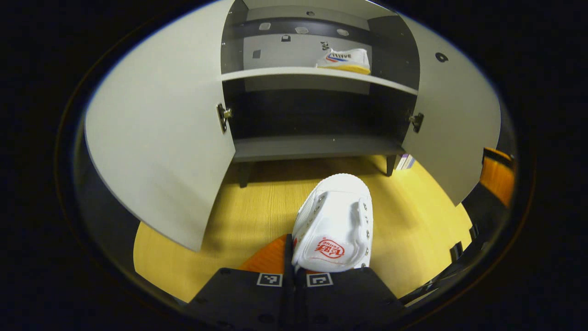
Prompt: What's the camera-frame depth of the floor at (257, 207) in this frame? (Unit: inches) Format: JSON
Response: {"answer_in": 13.3}

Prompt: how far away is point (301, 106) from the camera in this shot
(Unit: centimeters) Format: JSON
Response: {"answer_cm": 50.4}

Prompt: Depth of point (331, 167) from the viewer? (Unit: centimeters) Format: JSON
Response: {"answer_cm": 46.1}

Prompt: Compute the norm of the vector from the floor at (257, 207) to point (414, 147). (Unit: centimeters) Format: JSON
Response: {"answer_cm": 44.2}

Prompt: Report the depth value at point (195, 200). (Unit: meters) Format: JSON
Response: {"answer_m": 0.157}

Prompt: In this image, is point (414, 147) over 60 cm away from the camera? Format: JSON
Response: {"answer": false}

